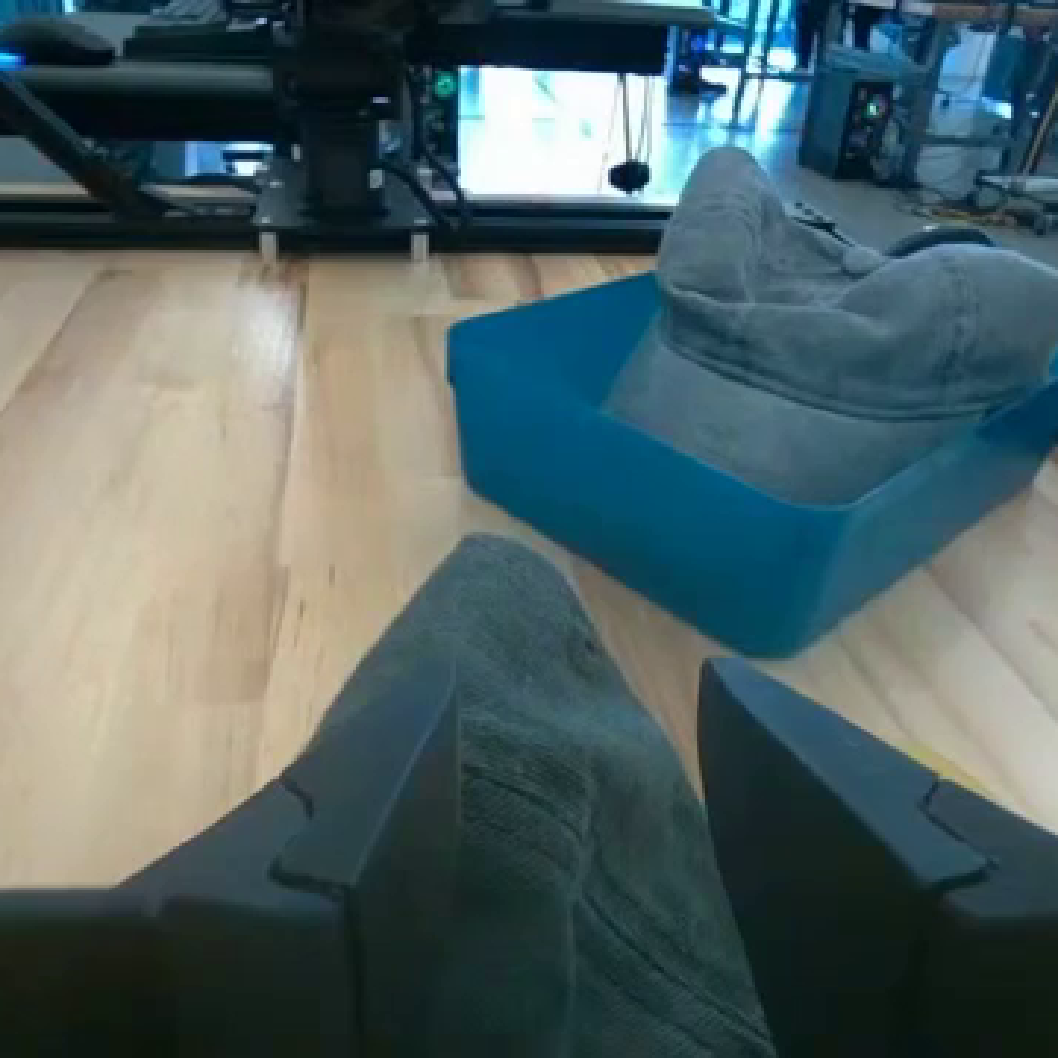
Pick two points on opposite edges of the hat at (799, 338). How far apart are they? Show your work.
Actual span ≈ 14.3 cm
Edge pixels: (659, 286), (992, 410)
Span in pixels = sqrt((992 - 659)^2 + (410 - 286)^2) = 355 px
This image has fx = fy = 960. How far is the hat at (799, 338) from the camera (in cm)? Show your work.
Distance = focal length * actual span / span in pixels = 960 * 14.3 / 355 = 38.7 cm
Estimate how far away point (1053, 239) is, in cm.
407.3
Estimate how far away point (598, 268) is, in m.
0.692
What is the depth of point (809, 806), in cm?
7.7
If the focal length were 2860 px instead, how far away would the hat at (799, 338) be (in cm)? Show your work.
Distance = focal length * actual span / span in pixels = 2860 * 14.3 / 355 = 115.2 cm
